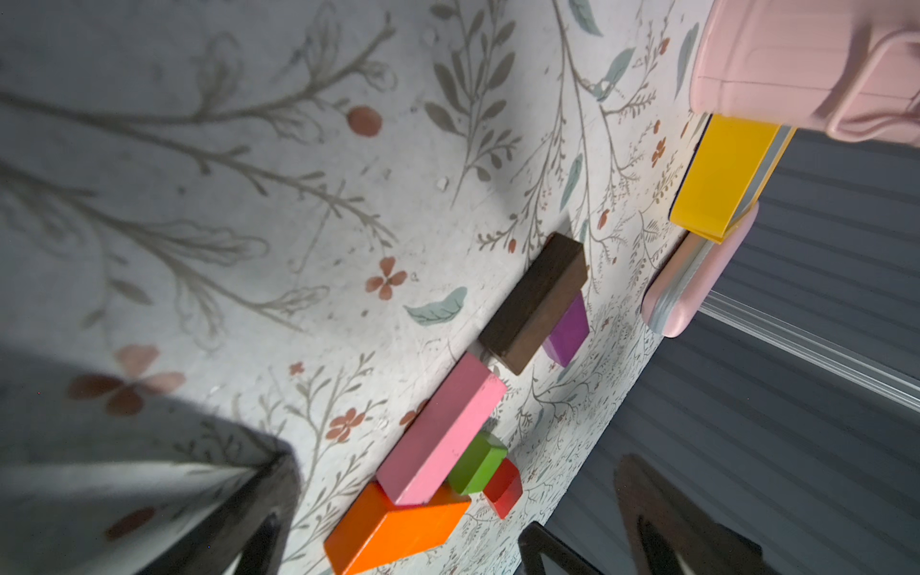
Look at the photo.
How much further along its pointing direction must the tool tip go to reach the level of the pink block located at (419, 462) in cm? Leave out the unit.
2.2
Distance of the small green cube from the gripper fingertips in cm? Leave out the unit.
8.7
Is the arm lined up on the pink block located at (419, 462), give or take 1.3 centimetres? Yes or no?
No.
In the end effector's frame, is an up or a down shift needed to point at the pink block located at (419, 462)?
down
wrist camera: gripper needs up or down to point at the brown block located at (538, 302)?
up
